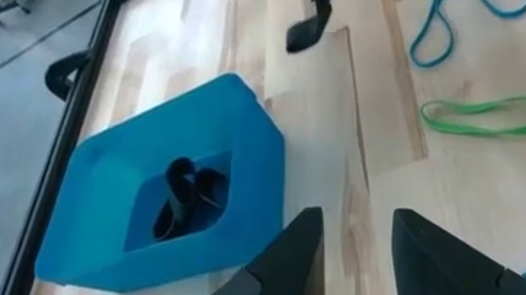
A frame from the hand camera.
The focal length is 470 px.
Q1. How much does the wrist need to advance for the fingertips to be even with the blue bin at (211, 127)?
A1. 269 mm

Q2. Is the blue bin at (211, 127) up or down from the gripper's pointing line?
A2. down

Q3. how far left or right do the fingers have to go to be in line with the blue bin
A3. left by 97 mm

